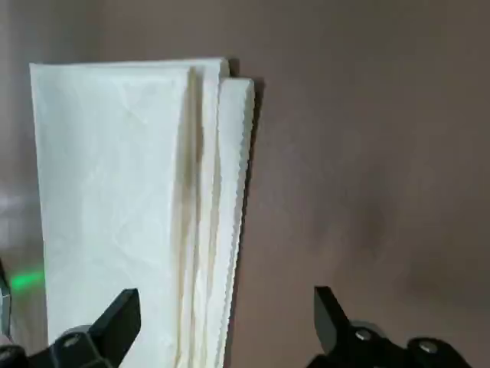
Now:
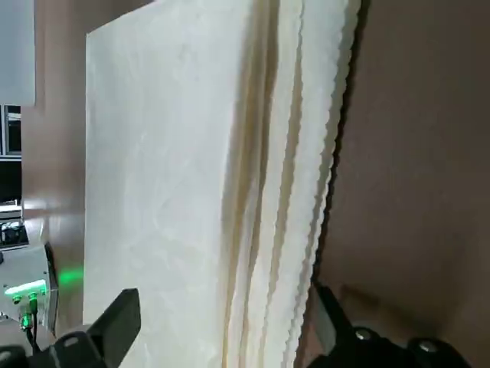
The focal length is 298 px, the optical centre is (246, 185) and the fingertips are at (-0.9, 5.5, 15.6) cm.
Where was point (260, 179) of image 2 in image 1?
[196, 217]
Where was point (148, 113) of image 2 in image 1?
[102, 151]
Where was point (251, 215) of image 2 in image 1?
[192, 241]
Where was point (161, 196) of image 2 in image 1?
[118, 220]
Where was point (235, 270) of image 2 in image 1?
[183, 279]
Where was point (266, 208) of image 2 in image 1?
[201, 237]
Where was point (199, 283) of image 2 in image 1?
[156, 288]
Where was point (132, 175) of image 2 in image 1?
[89, 198]
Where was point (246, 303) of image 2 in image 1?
[192, 302]
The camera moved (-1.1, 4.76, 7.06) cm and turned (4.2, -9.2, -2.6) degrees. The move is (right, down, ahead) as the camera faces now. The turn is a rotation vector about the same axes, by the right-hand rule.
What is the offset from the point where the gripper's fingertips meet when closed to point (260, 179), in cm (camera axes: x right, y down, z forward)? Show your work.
Match in image 1: (196, 217)
Lens distortion: small
With the camera's turn undone = (196, 217) rotated by (-4.2, 9.2, 2.6) degrees = (242, 238)
Parallax in y = 238 - 179 = 59 px
Pixels from centre = 238 - 185 = 53 px
Depth = (focal length · move down - pixels from centre · move ahead) / parallax = (298 · 4.76 - 53 · 7.06) / 59 = (1418.48 - 374.18) / 59 = 1044.3 / 59 = 17.7 cm
Right of the camera = (x - centre x) · depth / focal length = (260 - 246) · 17.7 / 298 = 0.8 cm
Down from the camera = (y - centre y) · depth / focal length = (179 - 185) · 17.7 / 298 = -0.4 cm
From the fingertips = (right, down, depth) - fingertips = (0.8, -0.4, 17.7) - (-0.9, 5.5, 15.6) = (1.7, -5.9, 2.1) cm
Is that point where the fingertips would close? no
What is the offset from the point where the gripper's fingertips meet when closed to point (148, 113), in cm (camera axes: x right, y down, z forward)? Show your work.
Match in image 1: (102, 151)
Lens distortion: small
With the camera's turn undone = (102, 151) rotated by (-4.2, 9.2, 2.6) degrees = (159, 169)
Parallax in y = 169 - 113 = 56 px
Pixels from centre = 169 - 185 = -16 px
Depth = (focal length · move down - pixels from centre · move ahead) / parallax = (298 · 4.76 - (-16) · 7.06) / 56 = (1418.48 - (-112.96)) / 56 = 1531.44 / 56 = 27.3 cm
Right of the camera = (x - centre x) · depth / focal length = (148 - 246) · 27.3 / 298 = -9.0 cm
Down from the camera = (y - centre y) · depth / focal length = (113 - 185) · 27.3 / 298 = -6.6 cm
From the fingertips = (right, down, depth) - fingertips = (-9.0, -6.6, 27.3) - (-0.9, 5.5, 15.6) = (-8.1, -12.1, 11.7) cm
Is that point where the fingertips would close? no
